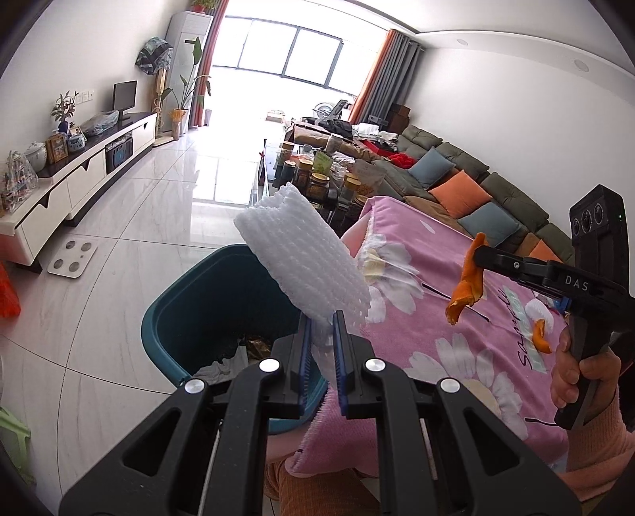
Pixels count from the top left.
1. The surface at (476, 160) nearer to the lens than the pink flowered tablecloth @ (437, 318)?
no
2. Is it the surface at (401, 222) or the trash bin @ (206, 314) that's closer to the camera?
the trash bin @ (206, 314)
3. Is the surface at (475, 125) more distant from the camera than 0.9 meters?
yes
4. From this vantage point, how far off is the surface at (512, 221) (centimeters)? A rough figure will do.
130 centimeters
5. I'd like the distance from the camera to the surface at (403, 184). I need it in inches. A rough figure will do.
72 inches
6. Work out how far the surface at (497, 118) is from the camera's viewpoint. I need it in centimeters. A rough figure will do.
163 centimeters
